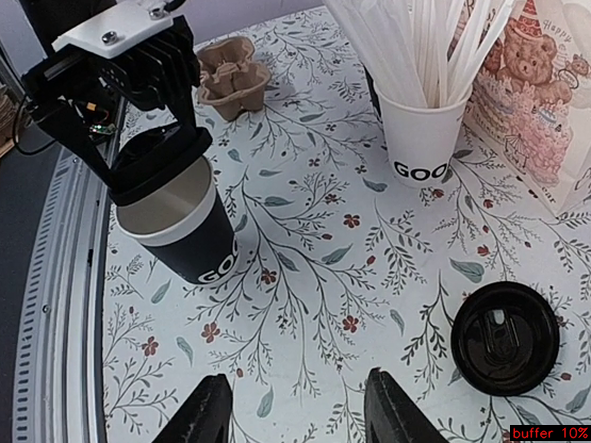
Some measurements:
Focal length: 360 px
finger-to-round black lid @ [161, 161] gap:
17 cm
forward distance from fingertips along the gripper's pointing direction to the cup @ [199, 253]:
18 cm
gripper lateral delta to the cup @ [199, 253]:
left by 7 cm
